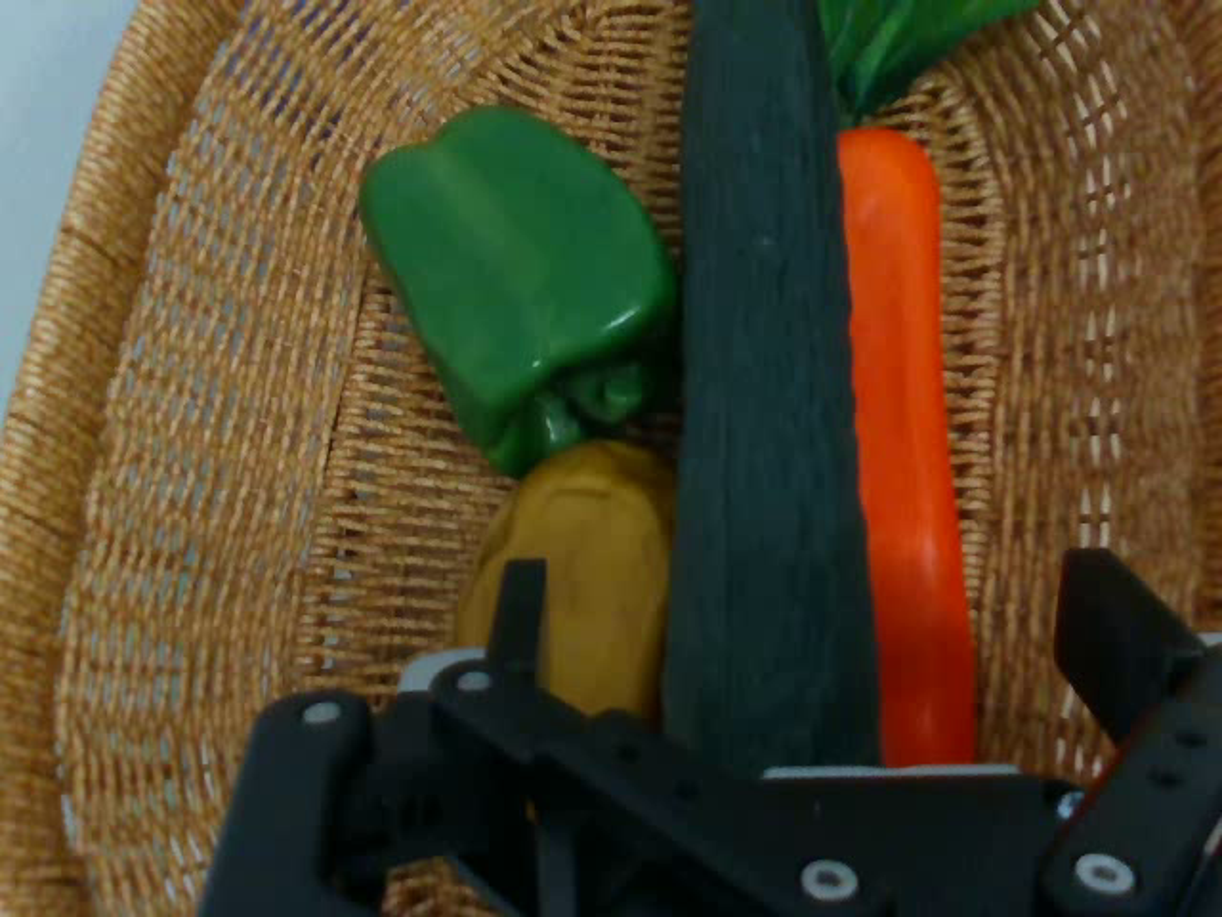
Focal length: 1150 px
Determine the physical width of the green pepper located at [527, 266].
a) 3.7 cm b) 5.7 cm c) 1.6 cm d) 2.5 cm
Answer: b)
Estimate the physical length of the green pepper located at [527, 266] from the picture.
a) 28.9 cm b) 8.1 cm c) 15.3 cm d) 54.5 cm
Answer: b)
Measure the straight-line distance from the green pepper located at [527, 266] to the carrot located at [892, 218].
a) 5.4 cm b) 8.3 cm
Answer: b)
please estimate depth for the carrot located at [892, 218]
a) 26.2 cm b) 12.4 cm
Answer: a)
